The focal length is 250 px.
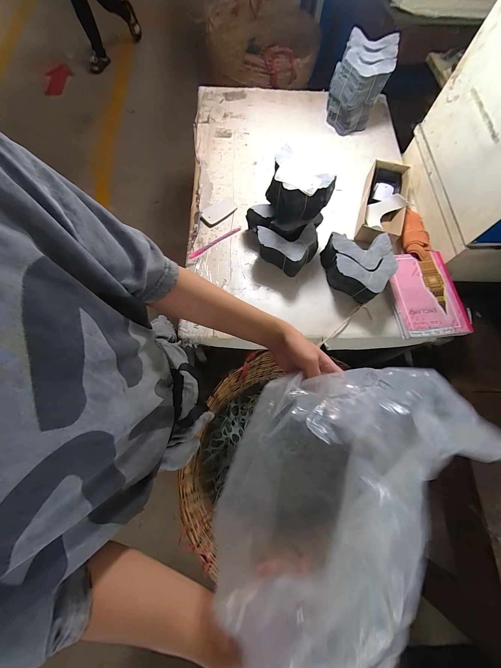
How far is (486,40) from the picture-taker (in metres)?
0.566

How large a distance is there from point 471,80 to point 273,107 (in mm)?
636

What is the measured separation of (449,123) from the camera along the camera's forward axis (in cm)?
69.4

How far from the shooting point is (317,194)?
1.924 ft

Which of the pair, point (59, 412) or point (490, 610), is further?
point (490, 610)

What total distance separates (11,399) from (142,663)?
1.668 m

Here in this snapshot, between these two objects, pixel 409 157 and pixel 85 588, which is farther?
pixel 409 157

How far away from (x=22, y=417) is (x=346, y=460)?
337mm

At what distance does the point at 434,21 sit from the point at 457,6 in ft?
0.371

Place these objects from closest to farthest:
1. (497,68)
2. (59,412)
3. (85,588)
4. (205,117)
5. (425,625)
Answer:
(59,412), (85,588), (497,68), (205,117), (425,625)

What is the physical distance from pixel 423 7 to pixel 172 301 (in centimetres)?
234.4

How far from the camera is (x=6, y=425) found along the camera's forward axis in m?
0.180

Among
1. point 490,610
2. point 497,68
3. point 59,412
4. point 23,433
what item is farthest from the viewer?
point 490,610

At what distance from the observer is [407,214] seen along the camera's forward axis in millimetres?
774

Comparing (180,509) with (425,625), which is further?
(425,625)

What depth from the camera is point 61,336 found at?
219 millimetres

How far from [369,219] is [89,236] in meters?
0.810

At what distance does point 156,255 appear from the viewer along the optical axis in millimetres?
365

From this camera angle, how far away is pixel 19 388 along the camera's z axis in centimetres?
18.9

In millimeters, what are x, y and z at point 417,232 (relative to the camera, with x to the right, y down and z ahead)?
(501, -305, 748)

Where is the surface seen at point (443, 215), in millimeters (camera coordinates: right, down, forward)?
(556, -340, 717)

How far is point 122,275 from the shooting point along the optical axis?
0.311 meters

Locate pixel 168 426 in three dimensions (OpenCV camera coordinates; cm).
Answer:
(-13.7, 15.5, 41.5)
